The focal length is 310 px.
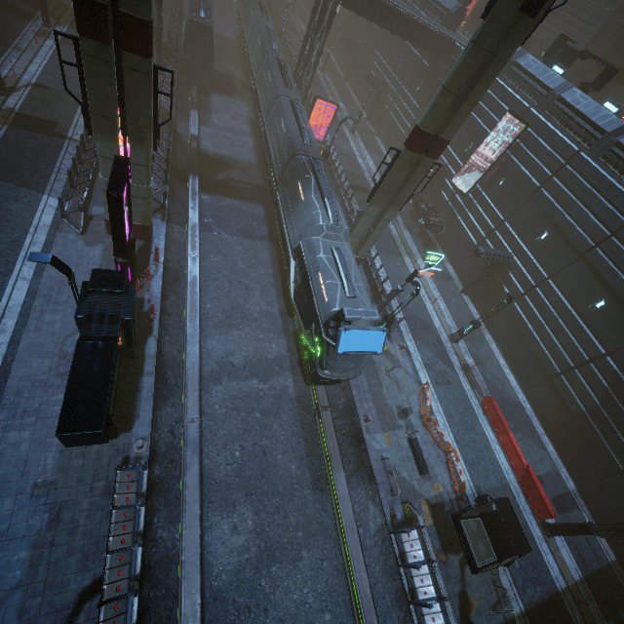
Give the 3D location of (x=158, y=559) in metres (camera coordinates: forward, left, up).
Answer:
(11.26, 5.54, -8.92)

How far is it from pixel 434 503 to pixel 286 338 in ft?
38.3

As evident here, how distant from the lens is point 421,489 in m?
15.9

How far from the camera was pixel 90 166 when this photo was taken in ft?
61.0

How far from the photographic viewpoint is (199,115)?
2964cm

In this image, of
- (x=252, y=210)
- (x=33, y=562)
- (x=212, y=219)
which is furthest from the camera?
(x=252, y=210)

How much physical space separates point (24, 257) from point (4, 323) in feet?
11.9

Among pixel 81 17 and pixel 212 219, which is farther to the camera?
pixel 212 219

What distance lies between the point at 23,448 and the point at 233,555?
8677 millimetres

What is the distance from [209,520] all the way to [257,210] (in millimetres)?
20755

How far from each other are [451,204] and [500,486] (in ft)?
78.7

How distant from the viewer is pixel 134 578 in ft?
33.2

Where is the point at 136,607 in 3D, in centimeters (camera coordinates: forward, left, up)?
(988, 557, -937)

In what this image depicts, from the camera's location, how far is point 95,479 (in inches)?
443

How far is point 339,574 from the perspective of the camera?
44.0 ft

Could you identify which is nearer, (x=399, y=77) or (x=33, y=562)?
(x=33, y=562)

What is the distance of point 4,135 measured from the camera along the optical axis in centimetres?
1827

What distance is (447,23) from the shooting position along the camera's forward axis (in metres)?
33.0

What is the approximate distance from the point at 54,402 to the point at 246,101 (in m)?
35.5

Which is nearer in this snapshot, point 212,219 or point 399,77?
point 212,219

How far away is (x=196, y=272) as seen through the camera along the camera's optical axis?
727 inches

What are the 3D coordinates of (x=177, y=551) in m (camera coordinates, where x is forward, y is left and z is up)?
(11.80, 5.07, -9.06)

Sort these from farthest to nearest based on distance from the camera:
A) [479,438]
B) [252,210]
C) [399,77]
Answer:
[399,77]
[252,210]
[479,438]
